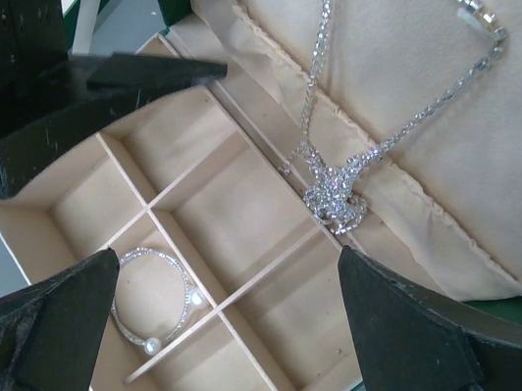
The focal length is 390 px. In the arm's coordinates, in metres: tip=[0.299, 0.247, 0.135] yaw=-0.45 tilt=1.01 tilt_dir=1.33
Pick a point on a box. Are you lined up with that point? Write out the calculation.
Box: at (173, 179)
Where the gripper would land if lowered straight down: (282, 253)
Gap right in the picture ≈ -0.082 m
Gap up in the picture ≈ 0.053 m
Picture right, in the arm's axes = (cos(yaw), sin(yaw)) = (cos(-0.45), sin(-0.45)) = (0.900, -0.435)
Picture up, in the arm's axes = (-sin(yaw), cos(yaw)) = (0.435, 0.900)
Move = gap right × picture right + gap up × picture up = -0.082 × (0.900, -0.435) + 0.053 × (0.435, 0.900) = (-0.051, 0.083) m
Target = tip + move = (0.299, 0.247) + (-0.051, 0.083) = (0.248, 0.330) m
Distance to move = √((-0.051)² + 0.083²) = 0.097 m
Lined up (within 0.02 m)? 0.097 ≥ 0.02, so no
